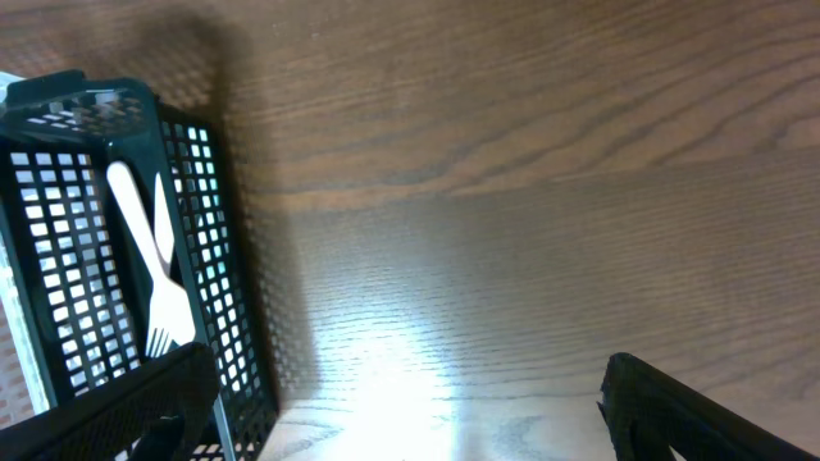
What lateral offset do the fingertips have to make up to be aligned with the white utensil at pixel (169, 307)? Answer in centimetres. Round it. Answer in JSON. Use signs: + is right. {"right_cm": -19}
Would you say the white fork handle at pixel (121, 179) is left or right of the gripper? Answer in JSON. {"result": "left"}
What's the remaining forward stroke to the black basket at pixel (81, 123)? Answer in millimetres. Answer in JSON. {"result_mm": 221}
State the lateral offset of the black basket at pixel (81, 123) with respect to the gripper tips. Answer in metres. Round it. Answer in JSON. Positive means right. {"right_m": -0.23}
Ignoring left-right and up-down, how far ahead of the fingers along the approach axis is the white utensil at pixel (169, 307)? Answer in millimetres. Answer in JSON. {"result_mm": 206}
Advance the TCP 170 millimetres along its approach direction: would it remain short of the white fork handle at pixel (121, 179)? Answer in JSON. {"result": true}
